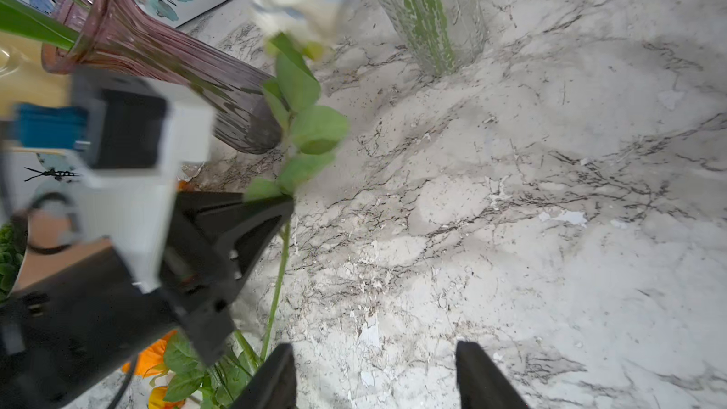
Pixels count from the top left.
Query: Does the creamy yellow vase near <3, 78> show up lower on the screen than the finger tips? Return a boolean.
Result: false
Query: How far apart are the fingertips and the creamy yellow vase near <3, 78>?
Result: 40.7 cm
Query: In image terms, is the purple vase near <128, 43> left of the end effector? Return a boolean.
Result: true
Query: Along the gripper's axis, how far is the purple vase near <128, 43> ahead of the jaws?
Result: 21.4 cm
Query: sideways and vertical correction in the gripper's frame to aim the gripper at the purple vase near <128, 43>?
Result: left: 20.1 cm, then up: 7.4 cm
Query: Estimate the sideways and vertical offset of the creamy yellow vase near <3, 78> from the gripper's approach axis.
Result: left: 33.5 cm, then up: 4.6 cm
